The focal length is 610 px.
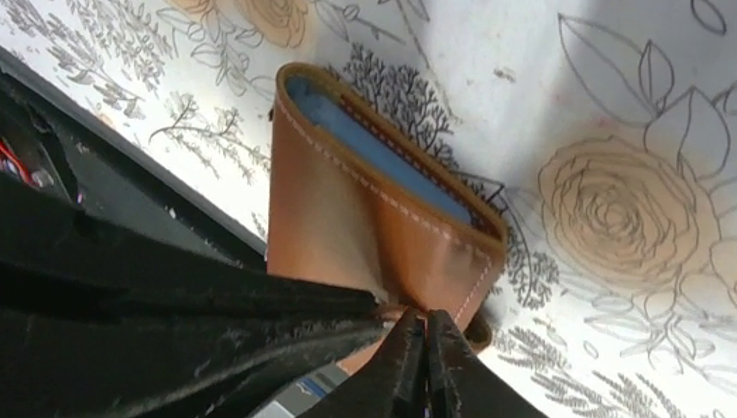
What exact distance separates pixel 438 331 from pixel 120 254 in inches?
2.59

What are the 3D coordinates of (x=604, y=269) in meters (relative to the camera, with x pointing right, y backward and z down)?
(0.056, -0.138, 0.014)

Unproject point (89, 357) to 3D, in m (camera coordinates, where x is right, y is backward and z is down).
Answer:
(-0.046, -0.105, 0.025)

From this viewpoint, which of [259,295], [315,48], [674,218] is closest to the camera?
[674,218]

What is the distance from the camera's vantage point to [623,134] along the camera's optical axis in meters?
0.116

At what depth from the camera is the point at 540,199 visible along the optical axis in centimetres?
14.1

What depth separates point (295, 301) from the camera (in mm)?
150

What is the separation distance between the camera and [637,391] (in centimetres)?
15.4

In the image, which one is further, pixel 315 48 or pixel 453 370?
pixel 315 48

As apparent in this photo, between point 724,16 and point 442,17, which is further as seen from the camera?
point 442,17

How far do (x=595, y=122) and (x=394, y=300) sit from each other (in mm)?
77

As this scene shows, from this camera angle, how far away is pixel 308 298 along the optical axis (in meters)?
0.154

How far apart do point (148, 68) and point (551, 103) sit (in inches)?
6.70

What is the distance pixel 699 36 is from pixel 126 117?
0.247m

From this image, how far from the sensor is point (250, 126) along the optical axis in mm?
214

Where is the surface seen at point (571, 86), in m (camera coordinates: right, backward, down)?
(0.040, -0.118, -0.024)

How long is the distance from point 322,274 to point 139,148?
0.505ft

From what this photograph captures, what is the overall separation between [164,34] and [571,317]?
0.534ft

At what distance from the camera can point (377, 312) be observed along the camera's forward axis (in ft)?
0.559

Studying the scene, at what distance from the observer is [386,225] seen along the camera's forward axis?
155mm

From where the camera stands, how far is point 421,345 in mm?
130

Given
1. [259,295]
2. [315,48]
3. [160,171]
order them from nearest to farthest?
[259,295] < [315,48] < [160,171]
